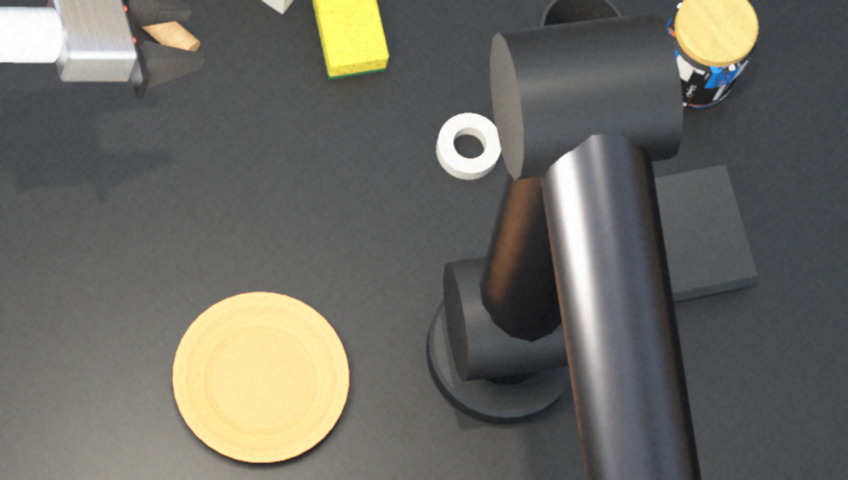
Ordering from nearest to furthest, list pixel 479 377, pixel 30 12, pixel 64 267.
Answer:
pixel 30 12, pixel 479 377, pixel 64 267

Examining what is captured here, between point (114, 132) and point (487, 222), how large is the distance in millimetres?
355

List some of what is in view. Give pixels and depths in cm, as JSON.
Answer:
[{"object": "jar", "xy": [711, 46], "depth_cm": 207.6}]

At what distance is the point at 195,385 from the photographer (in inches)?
80.08

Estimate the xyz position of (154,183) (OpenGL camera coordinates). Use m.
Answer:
(-0.248, 0.052, -2.101)

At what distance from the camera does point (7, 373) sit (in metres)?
2.033

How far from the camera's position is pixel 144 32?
214.7cm

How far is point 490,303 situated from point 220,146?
363mm

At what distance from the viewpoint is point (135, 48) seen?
1.811 m

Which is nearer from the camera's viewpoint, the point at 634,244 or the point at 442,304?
the point at 634,244

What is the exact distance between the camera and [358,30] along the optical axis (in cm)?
213.3

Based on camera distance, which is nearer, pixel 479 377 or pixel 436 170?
pixel 479 377

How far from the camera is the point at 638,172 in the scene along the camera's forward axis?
157.4 centimetres

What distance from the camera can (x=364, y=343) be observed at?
207.4cm

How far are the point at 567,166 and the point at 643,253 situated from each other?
7.9 centimetres

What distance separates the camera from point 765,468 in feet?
6.807

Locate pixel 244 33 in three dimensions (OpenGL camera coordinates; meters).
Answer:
(-0.169, 0.195, -2.157)

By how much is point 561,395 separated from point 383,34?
376mm
